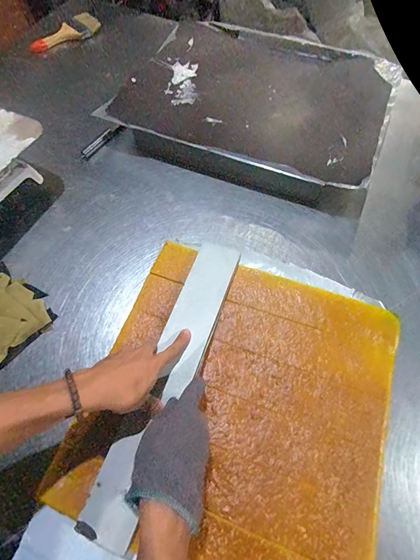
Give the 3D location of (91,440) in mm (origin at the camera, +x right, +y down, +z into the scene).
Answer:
(-166, 225, 439)

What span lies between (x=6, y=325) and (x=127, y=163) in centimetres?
40.2

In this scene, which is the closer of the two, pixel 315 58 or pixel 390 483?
pixel 390 483

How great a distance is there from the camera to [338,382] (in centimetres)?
46.9

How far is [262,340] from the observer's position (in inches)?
19.80

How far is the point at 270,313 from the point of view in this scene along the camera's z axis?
0.521m

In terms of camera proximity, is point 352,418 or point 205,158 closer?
point 352,418

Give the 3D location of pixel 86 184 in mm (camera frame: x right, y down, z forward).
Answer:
(-270, -208, 681)

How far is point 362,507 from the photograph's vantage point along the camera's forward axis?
0.396 metres

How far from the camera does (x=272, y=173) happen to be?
0.659m

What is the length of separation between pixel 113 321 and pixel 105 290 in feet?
0.204

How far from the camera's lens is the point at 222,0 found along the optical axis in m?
1.202

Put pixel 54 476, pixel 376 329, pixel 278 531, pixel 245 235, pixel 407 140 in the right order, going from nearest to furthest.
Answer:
pixel 278 531
pixel 54 476
pixel 376 329
pixel 245 235
pixel 407 140

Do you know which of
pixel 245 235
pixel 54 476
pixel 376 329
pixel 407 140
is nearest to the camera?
pixel 54 476

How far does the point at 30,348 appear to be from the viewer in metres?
0.530

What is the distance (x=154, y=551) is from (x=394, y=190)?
77.8cm

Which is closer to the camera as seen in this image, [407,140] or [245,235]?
[245,235]

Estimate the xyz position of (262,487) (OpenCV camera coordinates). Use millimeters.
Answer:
(68, 271, 408)

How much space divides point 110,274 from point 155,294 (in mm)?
114

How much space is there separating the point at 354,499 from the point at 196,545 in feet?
0.681

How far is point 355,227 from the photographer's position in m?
0.638

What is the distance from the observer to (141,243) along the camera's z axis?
62.9cm

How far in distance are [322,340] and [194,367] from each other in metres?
0.207
